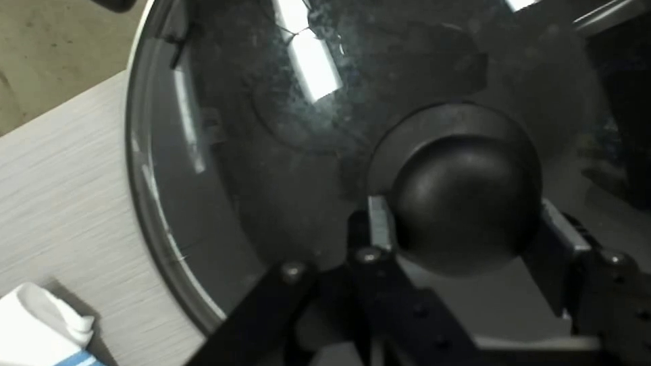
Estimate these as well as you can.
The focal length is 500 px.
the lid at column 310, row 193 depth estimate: 20.9cm
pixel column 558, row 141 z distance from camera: 18.9cm
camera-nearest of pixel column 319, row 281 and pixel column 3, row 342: pixel column 319, row 281
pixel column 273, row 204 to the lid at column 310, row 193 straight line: 1.7cm
